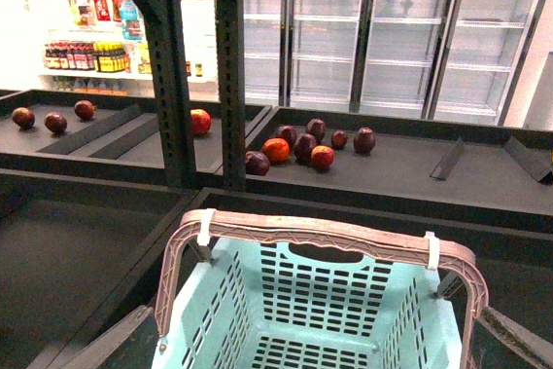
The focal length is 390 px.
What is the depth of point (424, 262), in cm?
32.0
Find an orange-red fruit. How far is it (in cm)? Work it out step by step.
Location: (275, 148)
Edges: (273, 138), (278, 162)
Size in pixels = √((278 − 273)² + (162 − 138)²) = 25 px
Real size ≈ 7.9 cm
Depth = focal length × real size / size in pixels = 390 × 7.9 / 25 = 123.2 cm
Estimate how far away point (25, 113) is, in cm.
151.4
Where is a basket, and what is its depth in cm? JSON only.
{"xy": [294, 358], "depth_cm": 58.9}
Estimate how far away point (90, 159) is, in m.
1.075
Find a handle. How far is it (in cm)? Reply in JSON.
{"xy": [264, 229], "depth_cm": 34.4}
